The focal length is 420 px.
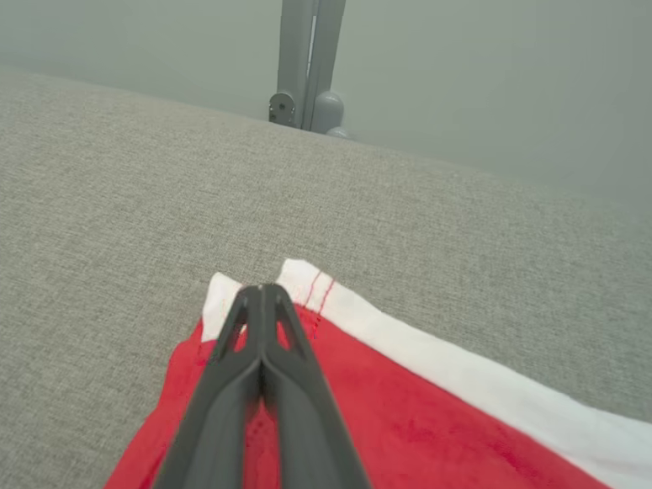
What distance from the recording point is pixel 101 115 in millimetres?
261

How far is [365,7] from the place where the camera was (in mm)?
497

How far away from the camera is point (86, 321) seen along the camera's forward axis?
0.485ft

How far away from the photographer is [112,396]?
131 millimetres

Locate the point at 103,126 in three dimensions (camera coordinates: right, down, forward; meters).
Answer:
(-0.142, -0.077, 0.250)

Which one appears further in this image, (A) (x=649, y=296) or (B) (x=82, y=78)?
(B) (x=82, y=78)

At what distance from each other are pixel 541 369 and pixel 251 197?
14.9 centimetres

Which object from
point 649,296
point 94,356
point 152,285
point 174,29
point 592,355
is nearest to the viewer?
point 94,356

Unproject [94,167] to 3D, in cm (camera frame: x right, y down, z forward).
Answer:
(-12.8, -4.4, 21.5)

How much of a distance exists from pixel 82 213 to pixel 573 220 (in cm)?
26.7

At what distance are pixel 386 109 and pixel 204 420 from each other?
0.561 meters

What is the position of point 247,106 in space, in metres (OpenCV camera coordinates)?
(-0.112, -0.198, 0.596)

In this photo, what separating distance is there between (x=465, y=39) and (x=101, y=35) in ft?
1.575

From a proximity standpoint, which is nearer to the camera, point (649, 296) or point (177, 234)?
point (177, 234)

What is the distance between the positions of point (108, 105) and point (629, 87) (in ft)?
1.721

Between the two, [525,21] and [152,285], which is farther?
[525,21]

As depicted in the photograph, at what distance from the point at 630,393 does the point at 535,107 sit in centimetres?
43.6

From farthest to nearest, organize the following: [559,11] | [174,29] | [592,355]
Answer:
[174,29], [559,11], [592,355]

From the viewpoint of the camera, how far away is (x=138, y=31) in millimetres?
545

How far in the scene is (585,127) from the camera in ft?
1.770

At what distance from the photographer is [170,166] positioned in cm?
22.7

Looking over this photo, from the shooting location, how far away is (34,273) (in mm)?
158

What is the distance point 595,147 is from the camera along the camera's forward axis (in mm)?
553
